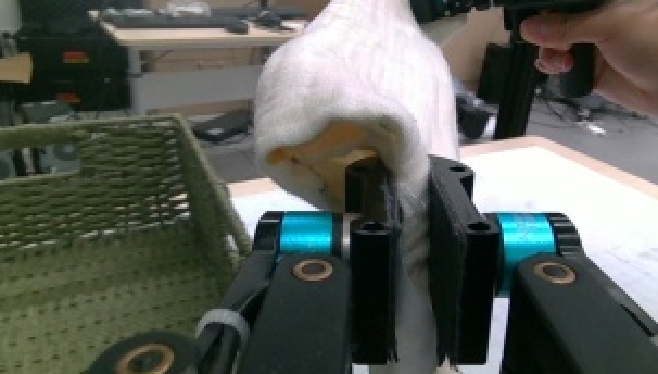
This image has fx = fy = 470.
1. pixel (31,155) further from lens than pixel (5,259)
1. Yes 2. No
1. Yes
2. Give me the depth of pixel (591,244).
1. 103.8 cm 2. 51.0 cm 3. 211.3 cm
2. 51.0 cm
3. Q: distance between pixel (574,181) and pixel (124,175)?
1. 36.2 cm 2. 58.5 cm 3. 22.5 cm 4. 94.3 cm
2. 58.5 cm
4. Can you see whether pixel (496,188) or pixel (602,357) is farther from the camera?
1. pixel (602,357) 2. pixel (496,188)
2. pixel (496,188)
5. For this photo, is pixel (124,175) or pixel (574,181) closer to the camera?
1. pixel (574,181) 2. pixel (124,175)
2. pixel (124,175)
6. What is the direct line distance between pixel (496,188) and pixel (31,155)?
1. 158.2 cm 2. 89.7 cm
1. 158.2 cm
